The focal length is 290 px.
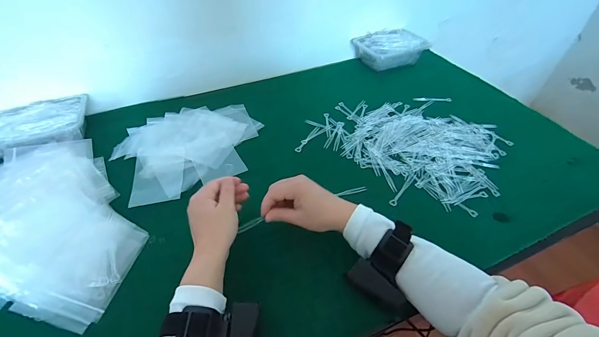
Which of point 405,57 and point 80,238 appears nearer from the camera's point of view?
point 80,238

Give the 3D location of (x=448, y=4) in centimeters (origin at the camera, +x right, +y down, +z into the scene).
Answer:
(80.1, -88.2, 151.5)

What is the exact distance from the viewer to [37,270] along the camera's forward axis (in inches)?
14.13

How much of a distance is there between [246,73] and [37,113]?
57.1 cm

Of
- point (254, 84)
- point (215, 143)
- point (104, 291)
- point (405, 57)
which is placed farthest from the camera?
point (254, 84)

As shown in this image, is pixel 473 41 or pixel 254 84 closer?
pixel 254 84

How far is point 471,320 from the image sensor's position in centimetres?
30.1

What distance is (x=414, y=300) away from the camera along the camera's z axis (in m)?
0.34

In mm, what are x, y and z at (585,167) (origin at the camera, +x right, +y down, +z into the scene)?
(510, -2, 511)

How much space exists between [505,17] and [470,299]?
1.48m

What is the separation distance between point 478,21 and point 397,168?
54.14 inches

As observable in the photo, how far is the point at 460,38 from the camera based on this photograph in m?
1.55

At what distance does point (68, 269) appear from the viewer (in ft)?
1.22

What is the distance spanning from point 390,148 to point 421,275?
268 mm

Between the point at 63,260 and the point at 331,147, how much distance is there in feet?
1.45

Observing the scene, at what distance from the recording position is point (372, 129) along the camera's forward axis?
58.6 centimetres

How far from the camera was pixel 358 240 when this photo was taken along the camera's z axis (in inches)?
14.44

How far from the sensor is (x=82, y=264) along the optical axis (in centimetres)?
37.9

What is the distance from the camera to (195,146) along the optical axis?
21.56 inches

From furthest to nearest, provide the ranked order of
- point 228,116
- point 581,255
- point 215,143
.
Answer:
point 581,255, point 228,116, point 215,143

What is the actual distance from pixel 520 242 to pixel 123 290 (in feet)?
1.84

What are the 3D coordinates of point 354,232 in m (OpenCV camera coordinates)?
(0.070, 0.081, 0.368)
